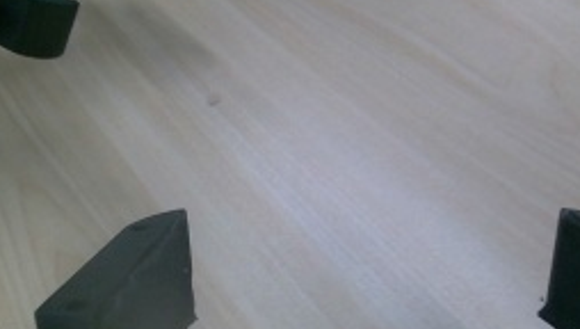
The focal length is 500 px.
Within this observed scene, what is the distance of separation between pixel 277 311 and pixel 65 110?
0.442 ft

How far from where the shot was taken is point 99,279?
72 millimetres

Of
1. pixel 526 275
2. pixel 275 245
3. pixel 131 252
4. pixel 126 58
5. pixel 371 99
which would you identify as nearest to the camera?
pixel 131 252

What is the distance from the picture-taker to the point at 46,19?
147 millimetres

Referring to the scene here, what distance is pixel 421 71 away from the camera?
194mm

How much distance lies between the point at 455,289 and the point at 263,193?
0.241 feet

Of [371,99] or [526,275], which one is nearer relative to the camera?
[526,275]

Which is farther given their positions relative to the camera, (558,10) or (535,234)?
(558,10)

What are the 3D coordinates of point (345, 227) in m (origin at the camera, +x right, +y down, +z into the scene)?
(0.019, 0.021, 0.164)

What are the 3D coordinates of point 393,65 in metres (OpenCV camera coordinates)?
(0.042, -0.039, 0.199)

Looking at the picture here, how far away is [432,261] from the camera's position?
0.496 ft

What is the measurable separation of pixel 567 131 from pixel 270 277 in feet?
0.372

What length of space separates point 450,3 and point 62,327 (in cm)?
19.8

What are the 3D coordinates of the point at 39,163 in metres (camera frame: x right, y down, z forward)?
(-0.101, 0.000, 0.209)

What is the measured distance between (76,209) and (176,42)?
0.287 feet

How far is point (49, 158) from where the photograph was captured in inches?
8.25

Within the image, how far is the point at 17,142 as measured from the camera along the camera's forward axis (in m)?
0.219

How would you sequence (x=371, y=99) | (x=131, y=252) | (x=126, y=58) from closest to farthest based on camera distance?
1. (x=131, y=252)
2. (x=371, y=99)
3. (x=126, y=58)

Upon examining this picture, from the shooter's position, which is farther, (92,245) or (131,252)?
(92,245)

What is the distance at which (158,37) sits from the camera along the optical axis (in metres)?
0.237

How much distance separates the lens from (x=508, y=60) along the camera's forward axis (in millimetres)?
188

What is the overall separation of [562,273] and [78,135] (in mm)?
189

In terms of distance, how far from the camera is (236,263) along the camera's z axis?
16.5 cm
